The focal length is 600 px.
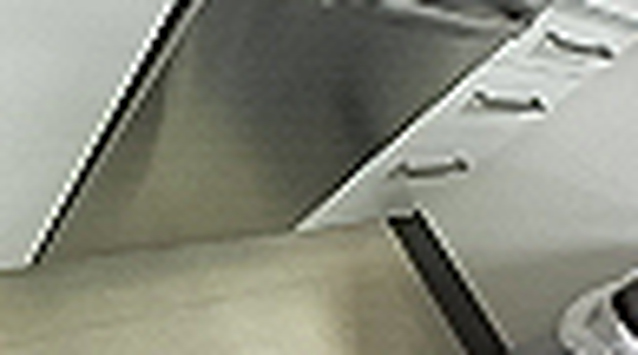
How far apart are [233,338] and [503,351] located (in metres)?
0.755

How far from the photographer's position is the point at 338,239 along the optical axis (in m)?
1.684

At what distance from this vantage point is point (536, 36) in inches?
43.20

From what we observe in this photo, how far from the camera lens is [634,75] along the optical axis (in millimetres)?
1386

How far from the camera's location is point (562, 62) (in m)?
1.263

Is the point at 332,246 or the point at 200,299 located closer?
the point at 200,299

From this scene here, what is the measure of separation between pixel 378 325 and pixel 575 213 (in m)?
0.544

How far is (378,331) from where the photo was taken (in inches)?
61.79

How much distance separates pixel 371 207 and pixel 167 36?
3.295 ft

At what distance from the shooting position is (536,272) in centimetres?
157.0

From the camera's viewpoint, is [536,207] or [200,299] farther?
[536,207]

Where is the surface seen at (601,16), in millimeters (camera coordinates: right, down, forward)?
(503, -292, 1139)

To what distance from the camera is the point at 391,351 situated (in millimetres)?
1554

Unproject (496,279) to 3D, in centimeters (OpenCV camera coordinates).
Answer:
(45.5, 26.4, 163.6)

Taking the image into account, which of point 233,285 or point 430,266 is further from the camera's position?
point 430,266

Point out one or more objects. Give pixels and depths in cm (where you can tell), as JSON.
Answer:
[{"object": "pale floor", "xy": [187, 345], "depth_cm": 119.8}, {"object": "dishwasher", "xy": [299, 95]}]

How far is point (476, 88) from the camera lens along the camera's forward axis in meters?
1.182

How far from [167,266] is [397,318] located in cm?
67.1
